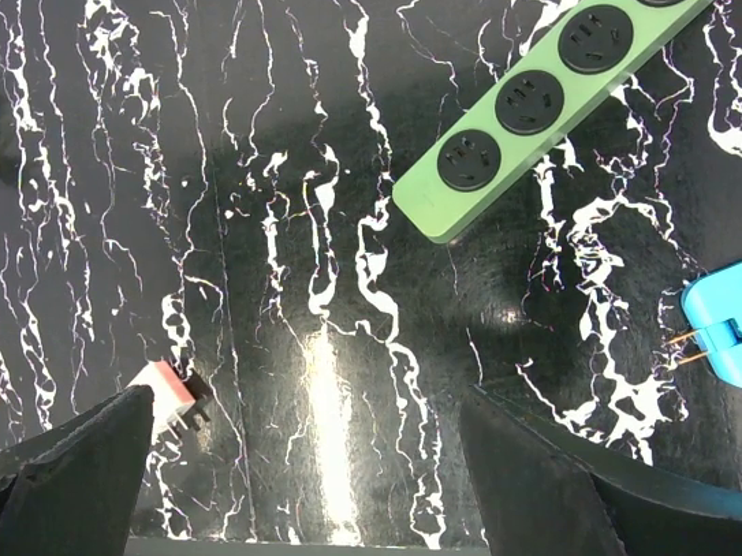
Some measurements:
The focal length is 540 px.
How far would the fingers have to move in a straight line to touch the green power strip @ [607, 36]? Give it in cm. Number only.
27.9
